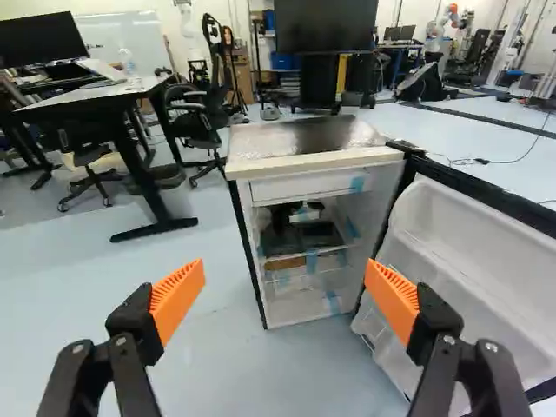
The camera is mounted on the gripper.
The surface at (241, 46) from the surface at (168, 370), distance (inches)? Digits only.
203.1
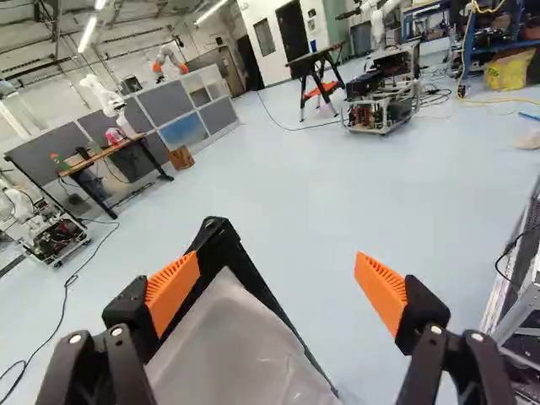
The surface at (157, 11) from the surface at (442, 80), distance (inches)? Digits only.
359.1
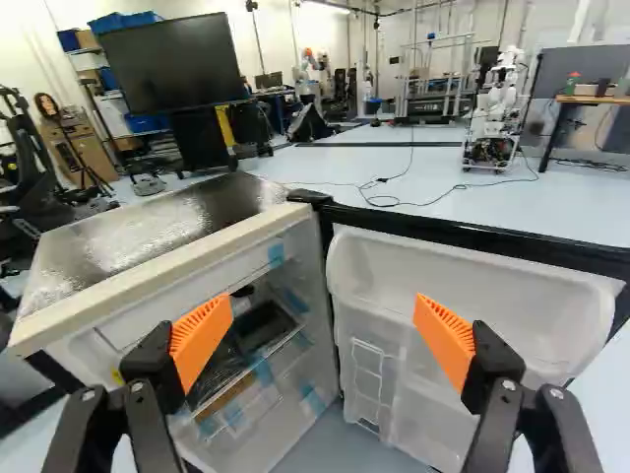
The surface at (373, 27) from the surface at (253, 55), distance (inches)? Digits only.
169.1
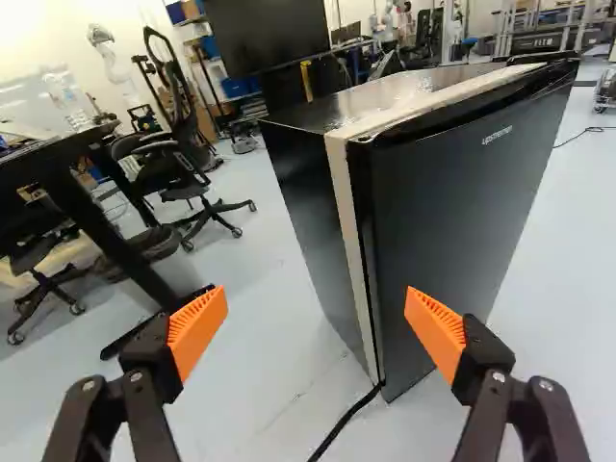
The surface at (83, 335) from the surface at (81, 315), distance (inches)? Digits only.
8.2
